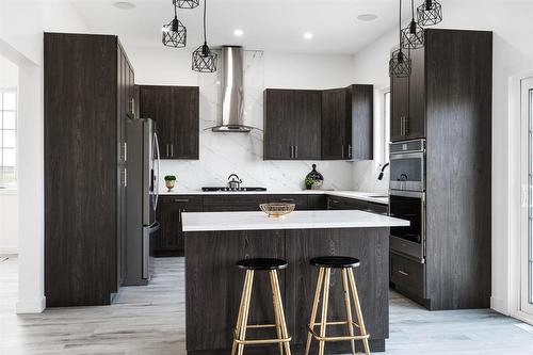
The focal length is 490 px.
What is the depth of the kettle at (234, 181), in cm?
702.7
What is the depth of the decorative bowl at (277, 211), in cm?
321.3
